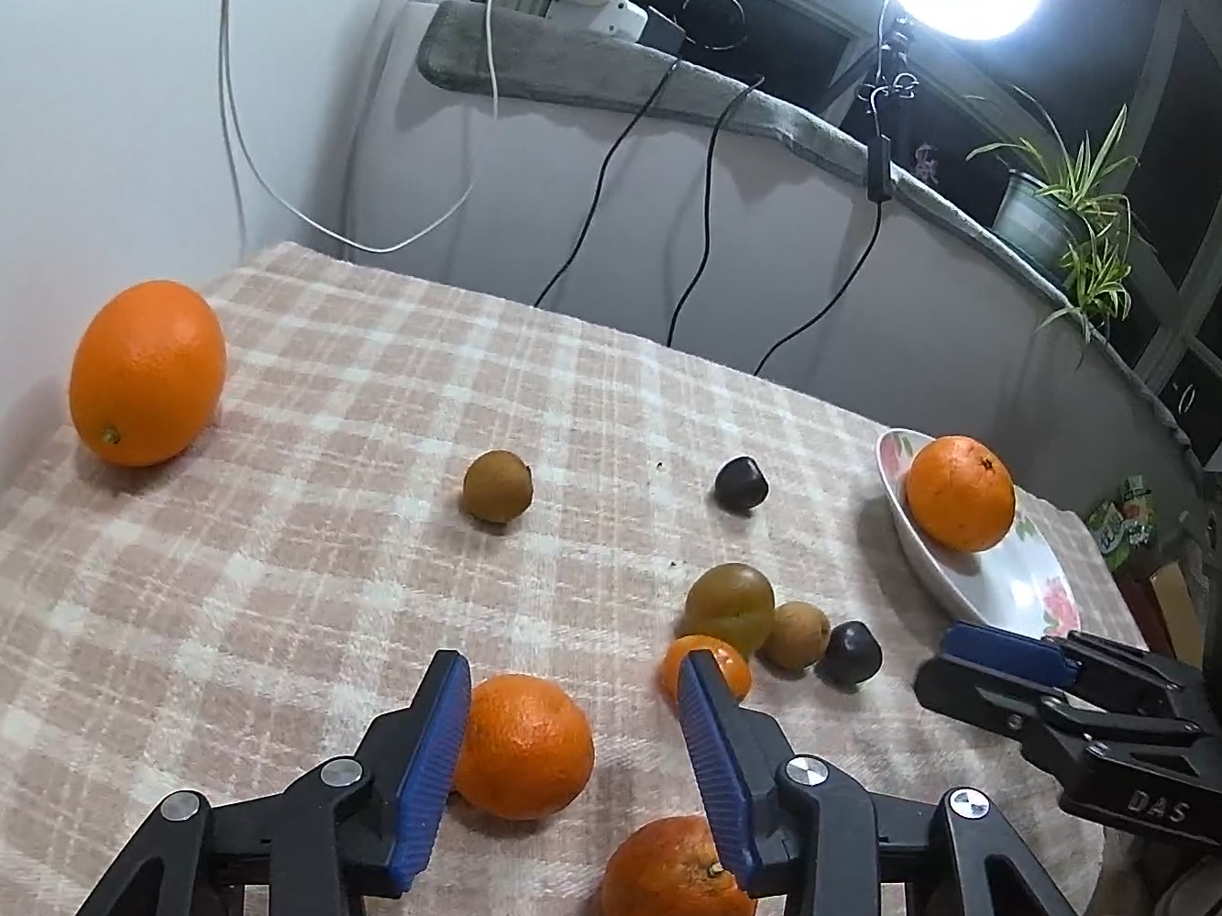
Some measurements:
(1) Quick one: is the brown fruit seen at column 497, row 485 under 2 inches wide?
Solution: yep
(2) which is nearer, the mandarin seen at column 525, row 757 or the large orange seen at column 147, row 374
Solution: the mandarin
(3) From this vantage point, how far off is the grey ledge seen at column 614, row 75? No need to be exact.
Solution: 14 inches
(4) Along the viewing direction, how far away is the brown fruit seen at column 497, row 485? No need to be exact.
Solution: 8 inches
